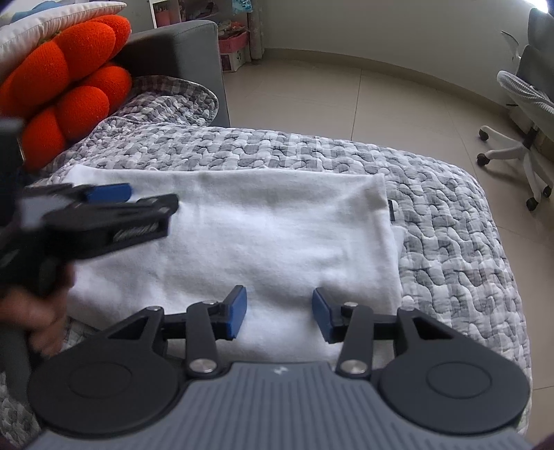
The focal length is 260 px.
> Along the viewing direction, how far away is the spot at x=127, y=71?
~41.4 cm
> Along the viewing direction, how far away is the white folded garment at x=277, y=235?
~19.4 cm
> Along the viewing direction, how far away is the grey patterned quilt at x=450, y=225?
~21.8 cm
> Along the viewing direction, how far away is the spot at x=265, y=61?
~163.1 cm
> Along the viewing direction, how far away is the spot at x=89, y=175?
~24.7 cm
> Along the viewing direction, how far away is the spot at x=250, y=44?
~149.6 cm
